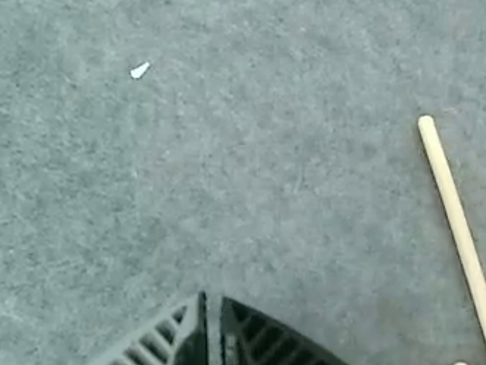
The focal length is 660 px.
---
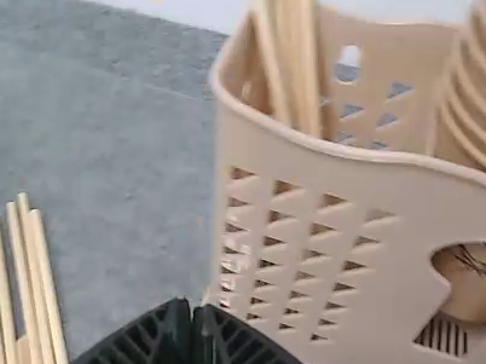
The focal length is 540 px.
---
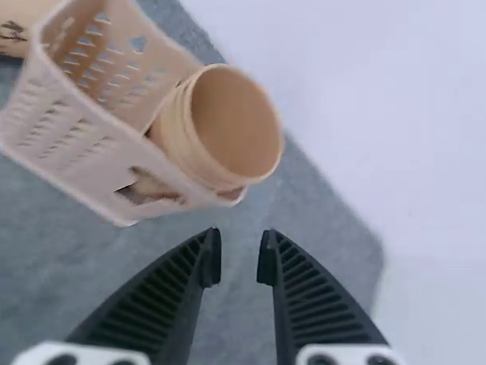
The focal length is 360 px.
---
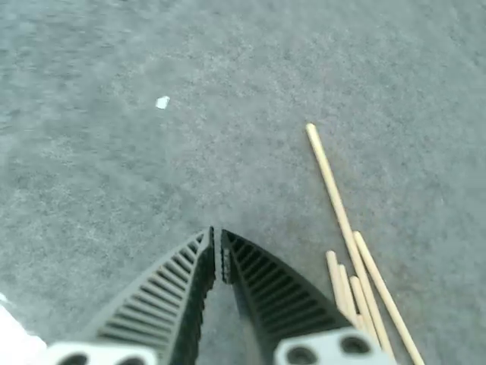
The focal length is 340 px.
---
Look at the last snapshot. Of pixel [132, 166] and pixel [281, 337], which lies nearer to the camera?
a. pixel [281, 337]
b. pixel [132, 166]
a
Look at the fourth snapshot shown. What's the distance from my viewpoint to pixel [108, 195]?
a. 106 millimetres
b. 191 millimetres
b
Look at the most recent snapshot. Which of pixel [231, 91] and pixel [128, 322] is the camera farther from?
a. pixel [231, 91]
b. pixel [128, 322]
a
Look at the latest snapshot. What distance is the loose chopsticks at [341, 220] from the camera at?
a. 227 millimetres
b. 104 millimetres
a
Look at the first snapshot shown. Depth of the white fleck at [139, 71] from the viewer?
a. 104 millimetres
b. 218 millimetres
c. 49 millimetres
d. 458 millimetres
b
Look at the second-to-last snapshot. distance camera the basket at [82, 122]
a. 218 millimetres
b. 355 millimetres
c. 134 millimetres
a
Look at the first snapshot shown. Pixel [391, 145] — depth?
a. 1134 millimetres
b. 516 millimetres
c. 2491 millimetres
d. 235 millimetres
d
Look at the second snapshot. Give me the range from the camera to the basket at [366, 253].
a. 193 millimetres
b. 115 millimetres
a
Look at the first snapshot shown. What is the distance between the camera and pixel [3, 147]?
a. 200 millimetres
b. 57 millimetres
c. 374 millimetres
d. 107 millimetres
a
